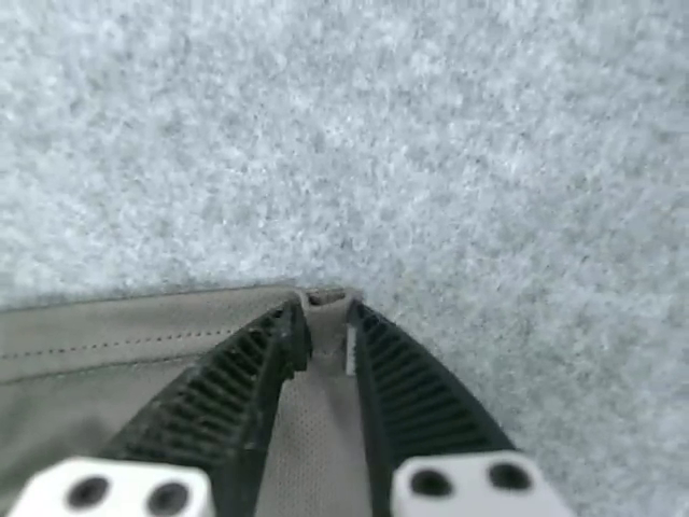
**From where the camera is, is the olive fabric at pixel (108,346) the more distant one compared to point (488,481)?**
yes

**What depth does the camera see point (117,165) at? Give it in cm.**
~12.1 cm

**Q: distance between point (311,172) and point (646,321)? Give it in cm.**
~9.4 cm

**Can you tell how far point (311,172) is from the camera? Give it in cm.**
~12.0 cm

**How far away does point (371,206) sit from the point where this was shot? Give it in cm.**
~12.1 cm

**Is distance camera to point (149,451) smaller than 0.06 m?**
no

